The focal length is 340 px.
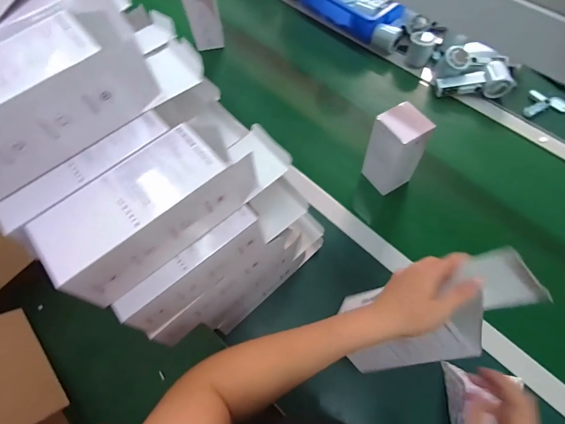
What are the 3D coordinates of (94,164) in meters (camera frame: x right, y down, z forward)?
(-0.172, -0.044, 0.308)

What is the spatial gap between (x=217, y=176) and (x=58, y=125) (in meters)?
0.136

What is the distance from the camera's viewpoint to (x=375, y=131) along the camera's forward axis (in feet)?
1.928

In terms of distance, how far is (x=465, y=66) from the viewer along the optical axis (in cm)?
77.3

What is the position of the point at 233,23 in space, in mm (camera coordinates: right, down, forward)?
(-155, -595, 1059)

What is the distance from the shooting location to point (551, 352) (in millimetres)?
679

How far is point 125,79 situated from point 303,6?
85.2 centimetres

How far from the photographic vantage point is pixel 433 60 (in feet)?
2.830

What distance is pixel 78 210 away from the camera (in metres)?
0.288

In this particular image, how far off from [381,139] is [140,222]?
1.453 feet

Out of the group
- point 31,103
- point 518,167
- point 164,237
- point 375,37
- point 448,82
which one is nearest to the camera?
point 31,103

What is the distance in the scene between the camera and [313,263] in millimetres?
615

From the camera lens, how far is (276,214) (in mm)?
432

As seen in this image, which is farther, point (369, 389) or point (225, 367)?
point (369, 389)

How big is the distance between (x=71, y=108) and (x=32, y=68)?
3.6cm

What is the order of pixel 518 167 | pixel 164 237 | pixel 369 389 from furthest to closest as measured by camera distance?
pixel 518 167 → pixel 369 389 → pixel 164 237

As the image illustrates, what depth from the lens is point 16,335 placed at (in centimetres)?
104.8

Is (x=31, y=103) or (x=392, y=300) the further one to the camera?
(x=392, y=300)

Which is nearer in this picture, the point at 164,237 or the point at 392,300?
the point at 164,237

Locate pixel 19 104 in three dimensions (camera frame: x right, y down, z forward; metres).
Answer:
(-0.198, -0.081, 0.253)

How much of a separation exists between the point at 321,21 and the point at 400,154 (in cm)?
63.0

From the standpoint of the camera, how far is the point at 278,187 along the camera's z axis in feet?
1.431

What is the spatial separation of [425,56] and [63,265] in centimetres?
87.1
